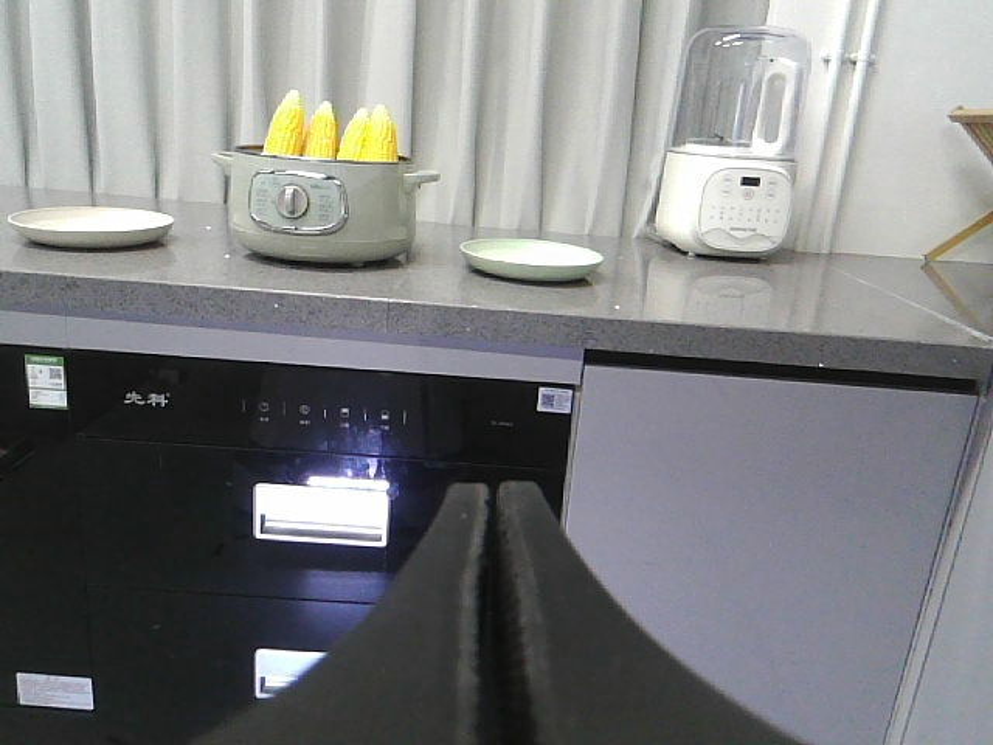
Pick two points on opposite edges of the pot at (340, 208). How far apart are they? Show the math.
Real size ≈ 23.8 cm
Edges: (228, 199), (415, 215)
Apparent size = √((415 - 228)² + (215 - 199)²) = 188 px
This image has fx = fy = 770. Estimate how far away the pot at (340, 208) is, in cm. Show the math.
Depth = focal length × real size / apparent size = 770 × 23.8 / 188 = 97.5 cm
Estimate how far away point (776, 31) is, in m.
1.22
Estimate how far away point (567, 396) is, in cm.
90.4
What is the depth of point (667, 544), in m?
0.95
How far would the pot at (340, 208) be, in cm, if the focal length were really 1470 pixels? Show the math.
Depth = focal length × real size / apparent size = 1470 × 23.8 / 188 = 186.1 cm
